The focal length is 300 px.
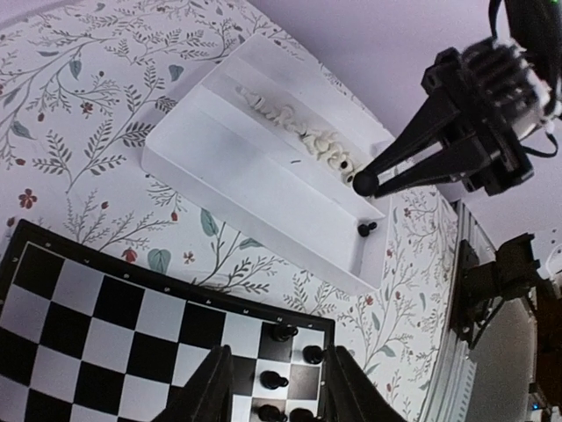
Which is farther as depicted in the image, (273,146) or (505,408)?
(505,408)

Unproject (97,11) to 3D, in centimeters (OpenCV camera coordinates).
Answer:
(-24.1, -25.8, 28.9)

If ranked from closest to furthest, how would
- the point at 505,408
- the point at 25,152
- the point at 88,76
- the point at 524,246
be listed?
the point at 25,152, the point at 88,76, the point at 524,246, the point at 505,408

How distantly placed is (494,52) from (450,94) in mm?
73

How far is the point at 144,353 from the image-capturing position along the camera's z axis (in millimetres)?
175

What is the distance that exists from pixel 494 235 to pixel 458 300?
31.6 centimetres

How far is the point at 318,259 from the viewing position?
0.270m

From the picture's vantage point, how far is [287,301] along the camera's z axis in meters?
0.270

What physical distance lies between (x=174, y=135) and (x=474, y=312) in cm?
51.6

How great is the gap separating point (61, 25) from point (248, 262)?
0.362m

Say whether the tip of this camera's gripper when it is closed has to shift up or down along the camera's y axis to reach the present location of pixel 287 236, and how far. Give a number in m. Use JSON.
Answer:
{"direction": "up", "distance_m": 0.026}

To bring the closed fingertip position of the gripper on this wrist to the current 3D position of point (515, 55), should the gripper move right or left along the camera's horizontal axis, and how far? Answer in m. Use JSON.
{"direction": "right", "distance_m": 0.091}

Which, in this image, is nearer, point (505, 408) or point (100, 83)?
point (100, 83)

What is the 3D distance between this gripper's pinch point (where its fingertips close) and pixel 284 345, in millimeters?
152

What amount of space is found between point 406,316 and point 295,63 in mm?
374

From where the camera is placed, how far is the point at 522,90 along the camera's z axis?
0.268 ft

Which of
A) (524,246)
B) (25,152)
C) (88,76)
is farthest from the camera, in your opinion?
(524,246)

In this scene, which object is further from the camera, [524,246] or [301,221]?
[524,246]

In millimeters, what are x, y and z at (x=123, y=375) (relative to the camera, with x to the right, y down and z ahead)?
(-104, 113, 160)

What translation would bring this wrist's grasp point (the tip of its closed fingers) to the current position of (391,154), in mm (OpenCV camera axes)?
(71, -85, 86)

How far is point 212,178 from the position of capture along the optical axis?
0.923 ft

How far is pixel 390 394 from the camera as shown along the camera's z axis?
28.1 centimetres

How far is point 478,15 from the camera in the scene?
346 mm

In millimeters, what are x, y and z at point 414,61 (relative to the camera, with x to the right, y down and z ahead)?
(240, -257, 453)

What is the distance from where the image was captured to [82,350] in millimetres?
153

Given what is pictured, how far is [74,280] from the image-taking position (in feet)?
0.556

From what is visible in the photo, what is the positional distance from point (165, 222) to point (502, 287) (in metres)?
0.473
